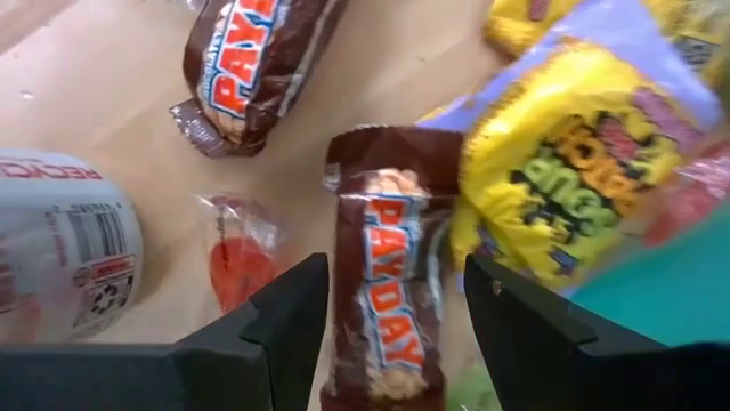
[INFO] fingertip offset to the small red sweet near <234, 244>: left 54 mm, then up 2 mm, then forward 15 mm
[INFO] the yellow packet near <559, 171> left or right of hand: right
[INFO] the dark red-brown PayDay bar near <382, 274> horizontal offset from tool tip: left 6 mm
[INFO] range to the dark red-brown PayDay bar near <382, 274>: 110 mm
